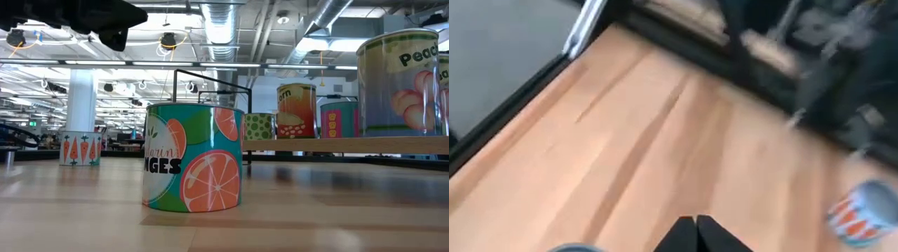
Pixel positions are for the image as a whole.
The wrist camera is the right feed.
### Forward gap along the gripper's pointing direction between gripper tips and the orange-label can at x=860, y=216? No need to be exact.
About 10 inches

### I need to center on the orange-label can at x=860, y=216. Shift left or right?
Right

